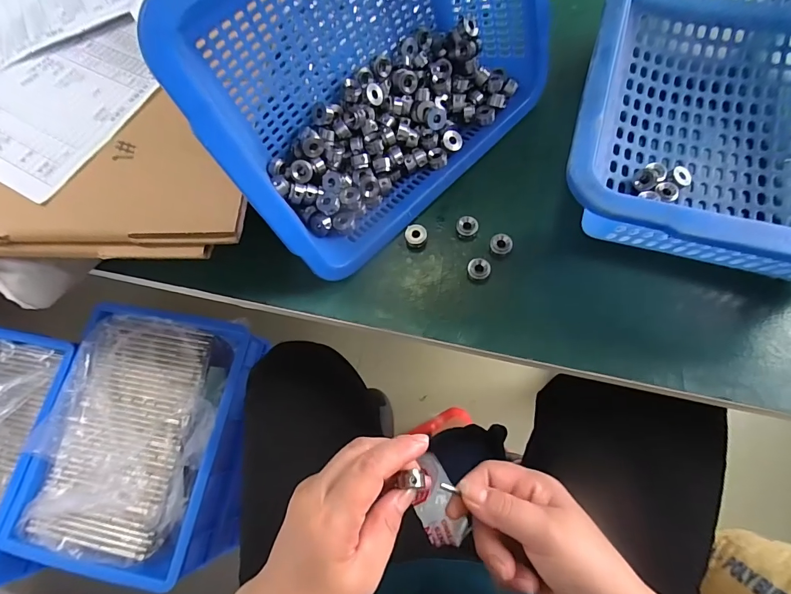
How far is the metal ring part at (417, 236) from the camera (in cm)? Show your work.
Edges: (415, 223), (415, 248)
True size ≈ 2.3 cm
Size in the image = 248 − 223 = 25 px
Focal length ≈ 410 px
Depth = focal length × true size ÷ size in the image = 410 × 2.3 ÷ 25 = 37.7 cm
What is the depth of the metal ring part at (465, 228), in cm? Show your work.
Edges: (455, 226), (479, 226)
True size ≈ 2.1 cm
Size in the image = 479 − 455 = 24 px
Depth = focal length × true size ÷ size in the image = 410 × 2.1 ÷ 24 = 35.9 cm
